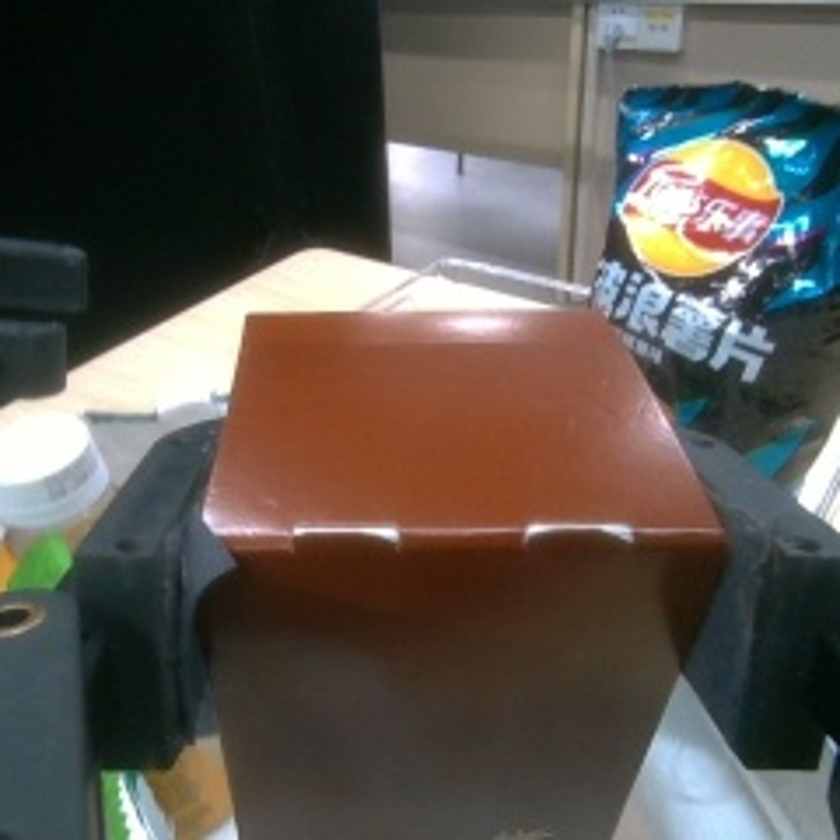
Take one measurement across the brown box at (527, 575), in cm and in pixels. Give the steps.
Real span ~ 4.8 cm
Edges: (232, 575), (715, 575)
Span in pixels = 715 - 232 = 483 px
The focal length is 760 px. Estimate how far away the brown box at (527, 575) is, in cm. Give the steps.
Distance = focal length * real span / span in pixels = 760 * 4.8 / 483 = 7.6 cm
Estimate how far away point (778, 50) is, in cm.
132.6
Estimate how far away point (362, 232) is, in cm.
158.6
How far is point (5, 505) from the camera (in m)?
0.20
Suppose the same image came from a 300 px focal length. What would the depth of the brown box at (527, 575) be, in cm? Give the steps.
Distance = focal length * real span / span in pixels = 300 * 4.8 / 483 = 3.0 cm
